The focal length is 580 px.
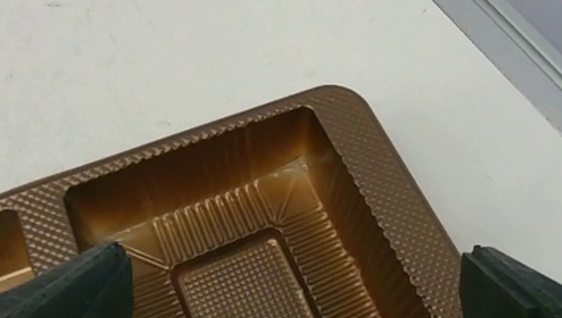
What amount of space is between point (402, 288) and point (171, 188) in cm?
9.4

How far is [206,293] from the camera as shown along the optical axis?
8.92 inches

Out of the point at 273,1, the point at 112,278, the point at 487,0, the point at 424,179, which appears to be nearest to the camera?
the point at 112,278

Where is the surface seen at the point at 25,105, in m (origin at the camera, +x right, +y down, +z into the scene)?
(-0.119, -0.025, 0.276)

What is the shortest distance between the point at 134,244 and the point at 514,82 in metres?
0.206

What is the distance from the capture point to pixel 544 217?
255 millimetres

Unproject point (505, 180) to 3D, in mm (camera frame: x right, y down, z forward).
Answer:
(105, 10, 264)

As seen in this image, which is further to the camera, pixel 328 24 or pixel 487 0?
pixel 487 0

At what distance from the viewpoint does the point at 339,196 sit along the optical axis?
0.226m

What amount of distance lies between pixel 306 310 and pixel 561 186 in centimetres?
13.7

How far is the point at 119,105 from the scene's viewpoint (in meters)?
0.278

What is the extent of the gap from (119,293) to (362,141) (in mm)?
117

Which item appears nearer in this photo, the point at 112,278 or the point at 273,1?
the point at 112,278

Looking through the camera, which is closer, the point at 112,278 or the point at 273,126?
the point at 112,278

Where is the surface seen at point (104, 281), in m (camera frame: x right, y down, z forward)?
(-0.039, 0.027, 0.127)

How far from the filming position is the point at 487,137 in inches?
10.91

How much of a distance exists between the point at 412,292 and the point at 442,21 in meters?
0.178

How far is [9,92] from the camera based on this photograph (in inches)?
11.01

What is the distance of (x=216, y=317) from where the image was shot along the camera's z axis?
222mm

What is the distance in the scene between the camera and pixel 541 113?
11.30 inches

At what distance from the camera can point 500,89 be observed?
294mm

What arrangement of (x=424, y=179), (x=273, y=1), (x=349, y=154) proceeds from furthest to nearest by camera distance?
(x=273, y=1) > (x=424, y=179) > (x=349, y=154)

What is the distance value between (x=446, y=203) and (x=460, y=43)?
0.329 ft
